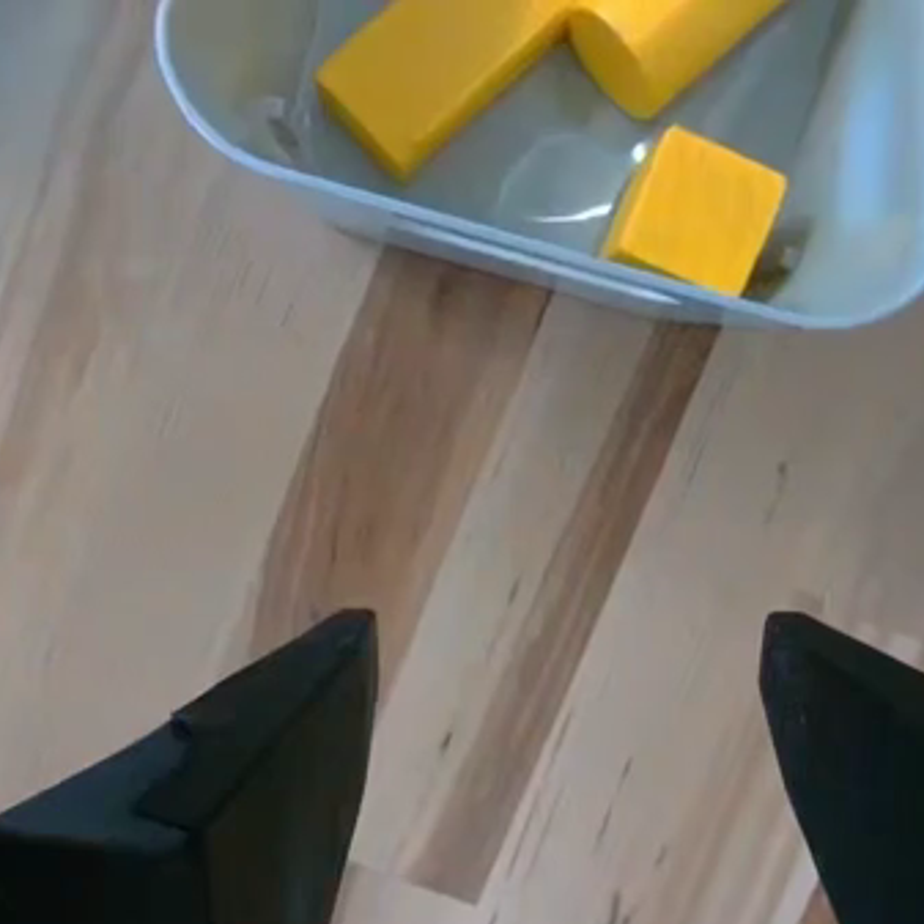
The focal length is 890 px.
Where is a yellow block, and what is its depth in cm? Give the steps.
Location: (697, 215)
Endpoints: (628, 185), (760, 245)
Span in the image = sqrt((760 - 628)^2 + (245 - 185)^2) = 145 px
True span: about 3.2 cm
Depth = focal length * true span / span in the image = 890 * 3.2 / 145 = 19.6 cm
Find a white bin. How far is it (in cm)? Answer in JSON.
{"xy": [856, 94], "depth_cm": 20.5}
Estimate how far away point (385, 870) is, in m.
0.241
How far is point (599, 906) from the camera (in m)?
0.246
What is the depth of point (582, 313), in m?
0.228
